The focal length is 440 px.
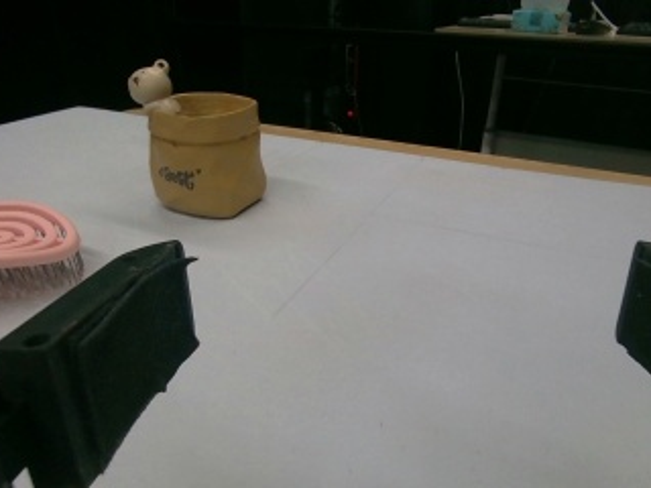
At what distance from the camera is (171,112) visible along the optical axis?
1.036 feet

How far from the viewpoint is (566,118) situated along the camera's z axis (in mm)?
1501

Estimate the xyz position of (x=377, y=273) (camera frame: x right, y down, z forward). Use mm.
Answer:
(32, 18, 266)

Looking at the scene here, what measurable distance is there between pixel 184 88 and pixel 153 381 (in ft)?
5.23

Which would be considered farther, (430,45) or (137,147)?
(430,45)

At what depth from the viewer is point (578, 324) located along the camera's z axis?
21.6cm

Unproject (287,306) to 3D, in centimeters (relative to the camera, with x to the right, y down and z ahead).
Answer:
(-2.0, 3.4, 24.2)

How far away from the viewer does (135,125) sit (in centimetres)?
57.2

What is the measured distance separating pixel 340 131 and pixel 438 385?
1.95 m

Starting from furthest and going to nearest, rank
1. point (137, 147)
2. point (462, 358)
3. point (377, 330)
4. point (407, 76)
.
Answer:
point (407, 76)
point (137, 147)
point (377, 330)
point (462, 358)

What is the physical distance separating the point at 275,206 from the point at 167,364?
0.904 ft

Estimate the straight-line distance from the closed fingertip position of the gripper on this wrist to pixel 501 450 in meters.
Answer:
0.10

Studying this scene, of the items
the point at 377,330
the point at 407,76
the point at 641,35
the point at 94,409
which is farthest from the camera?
the point at 407,76

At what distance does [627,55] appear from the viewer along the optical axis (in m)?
0.93

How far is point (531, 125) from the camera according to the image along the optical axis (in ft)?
5.12

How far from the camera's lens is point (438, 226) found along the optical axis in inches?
12.49

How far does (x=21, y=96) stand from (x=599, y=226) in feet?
4.63

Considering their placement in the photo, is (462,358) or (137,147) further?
(137,147)

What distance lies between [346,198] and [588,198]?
20.3cm

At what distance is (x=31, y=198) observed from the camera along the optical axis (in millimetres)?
377

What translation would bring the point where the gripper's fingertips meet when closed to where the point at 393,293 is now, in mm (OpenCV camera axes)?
(19, 20, 136)

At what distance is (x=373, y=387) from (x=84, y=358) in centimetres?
14.5

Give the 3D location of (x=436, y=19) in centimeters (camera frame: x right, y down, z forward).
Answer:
(38.7, -78.3, 150.1)

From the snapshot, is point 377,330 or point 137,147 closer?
point 377,330

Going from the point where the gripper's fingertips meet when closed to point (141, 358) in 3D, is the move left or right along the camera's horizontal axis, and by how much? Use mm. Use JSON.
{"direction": "left", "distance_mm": 50}

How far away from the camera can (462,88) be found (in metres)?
1.62

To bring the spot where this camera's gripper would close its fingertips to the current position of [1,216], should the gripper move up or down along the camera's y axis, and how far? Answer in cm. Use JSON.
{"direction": "up", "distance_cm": 2.4}
